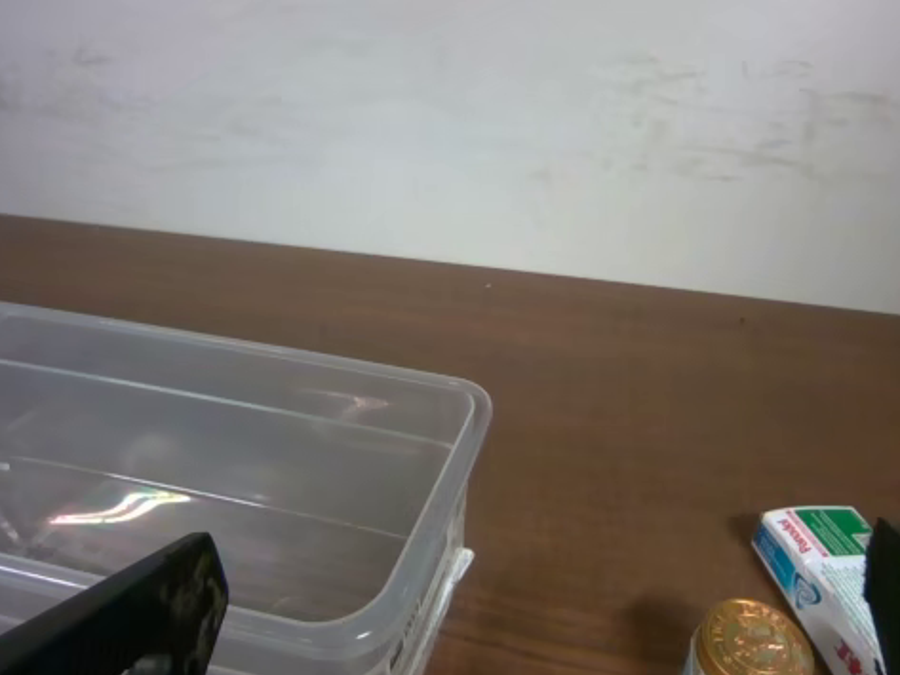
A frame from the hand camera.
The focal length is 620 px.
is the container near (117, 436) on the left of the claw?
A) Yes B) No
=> A
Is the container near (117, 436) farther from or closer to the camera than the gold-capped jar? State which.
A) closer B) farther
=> B
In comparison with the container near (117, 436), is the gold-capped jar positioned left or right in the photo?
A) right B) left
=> A
